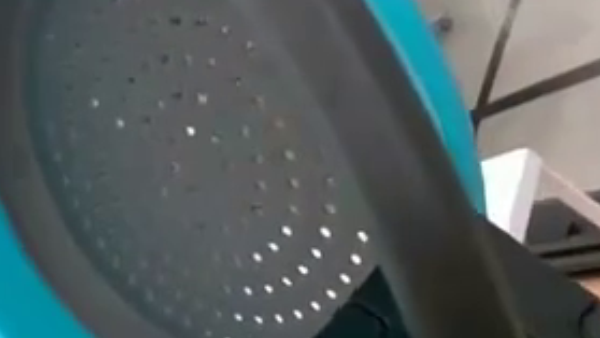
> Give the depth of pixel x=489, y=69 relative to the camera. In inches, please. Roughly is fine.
It's about 100 in away.
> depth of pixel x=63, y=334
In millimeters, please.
192 mm or so.
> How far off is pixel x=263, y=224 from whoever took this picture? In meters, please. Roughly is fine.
Close to 0.16 m.
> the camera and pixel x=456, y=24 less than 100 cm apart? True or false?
False.
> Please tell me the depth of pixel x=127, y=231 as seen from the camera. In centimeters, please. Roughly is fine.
Pixel x=127, y=231 sits about 18 cm away.
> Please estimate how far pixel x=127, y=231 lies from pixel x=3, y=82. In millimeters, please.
That's roughly 49 mm.
